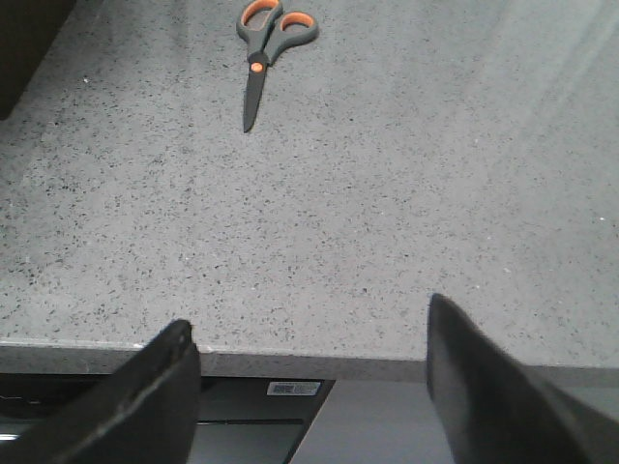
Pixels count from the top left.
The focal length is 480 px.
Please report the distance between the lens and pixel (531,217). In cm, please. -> Approximately 37.6cm.
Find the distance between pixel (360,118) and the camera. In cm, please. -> It's roughly 42.0cm from the lens.
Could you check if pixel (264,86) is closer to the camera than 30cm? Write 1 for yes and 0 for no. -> 0
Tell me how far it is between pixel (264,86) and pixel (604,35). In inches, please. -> Somewhere around 17.9in.
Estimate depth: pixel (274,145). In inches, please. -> Estimated at 15.0in.
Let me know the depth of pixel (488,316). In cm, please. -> Its depth is about 31.3cm.
